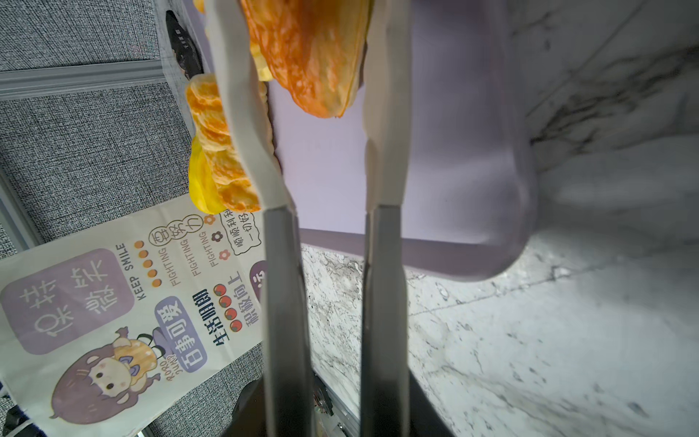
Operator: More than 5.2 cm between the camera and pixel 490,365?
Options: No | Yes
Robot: Yes
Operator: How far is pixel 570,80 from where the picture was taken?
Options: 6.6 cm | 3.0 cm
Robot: 6.6 cm
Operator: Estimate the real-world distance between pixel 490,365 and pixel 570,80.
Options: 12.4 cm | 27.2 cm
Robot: 12.4 cm
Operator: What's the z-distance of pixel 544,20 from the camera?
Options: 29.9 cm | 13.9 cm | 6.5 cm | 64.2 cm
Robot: 6.5 cm
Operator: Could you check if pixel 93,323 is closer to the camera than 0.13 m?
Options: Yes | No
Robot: No
